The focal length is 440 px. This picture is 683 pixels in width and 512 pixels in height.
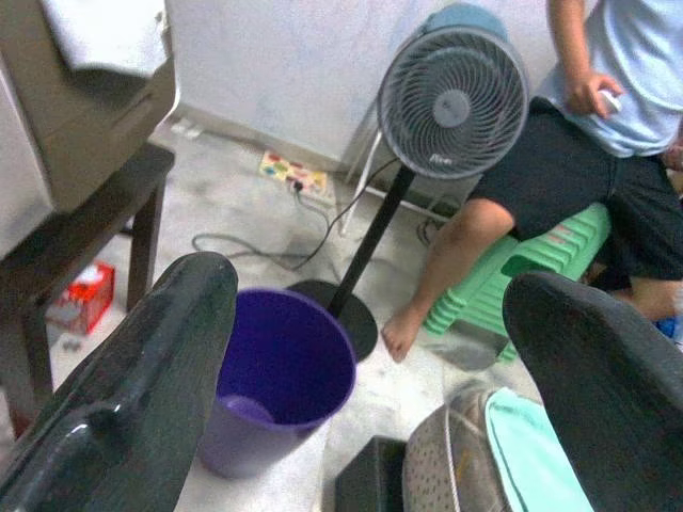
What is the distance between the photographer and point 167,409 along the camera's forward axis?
0.209 ft

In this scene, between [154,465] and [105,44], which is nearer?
[154,465]

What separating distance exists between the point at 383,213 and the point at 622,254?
2.142ft

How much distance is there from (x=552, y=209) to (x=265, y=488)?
86.2 centimetres

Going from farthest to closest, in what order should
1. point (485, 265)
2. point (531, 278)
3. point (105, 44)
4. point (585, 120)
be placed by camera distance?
1. point (485, 265)
2. point (585, 120)
3. point (105, 44)
4. point (531, 278)

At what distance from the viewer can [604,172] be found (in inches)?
40.55

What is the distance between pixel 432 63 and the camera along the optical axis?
73.4 cm

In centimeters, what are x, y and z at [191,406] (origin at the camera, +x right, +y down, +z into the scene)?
(-2.5, 2.6, 7.4)

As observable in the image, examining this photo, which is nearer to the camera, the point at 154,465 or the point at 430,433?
the point at 154,465

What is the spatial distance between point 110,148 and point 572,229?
3.584 feet

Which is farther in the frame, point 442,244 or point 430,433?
point 442,244

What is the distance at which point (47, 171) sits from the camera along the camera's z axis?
0.38 m

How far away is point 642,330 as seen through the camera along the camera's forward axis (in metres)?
0.07

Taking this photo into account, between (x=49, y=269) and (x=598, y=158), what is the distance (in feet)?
3.66

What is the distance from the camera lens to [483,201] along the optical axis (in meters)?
0.96

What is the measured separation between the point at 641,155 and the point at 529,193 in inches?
13.61

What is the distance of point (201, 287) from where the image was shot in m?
0.08

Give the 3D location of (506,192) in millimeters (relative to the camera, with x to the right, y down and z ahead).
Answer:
(369, -140, 965)

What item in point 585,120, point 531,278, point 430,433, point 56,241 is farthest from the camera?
point 585,120

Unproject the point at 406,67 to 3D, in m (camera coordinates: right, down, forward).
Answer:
(0.112, -0.324, 0.745)

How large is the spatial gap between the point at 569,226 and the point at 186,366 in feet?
4.06

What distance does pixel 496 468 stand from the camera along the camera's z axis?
1.837 ft

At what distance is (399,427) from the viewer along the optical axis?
42.04 inches
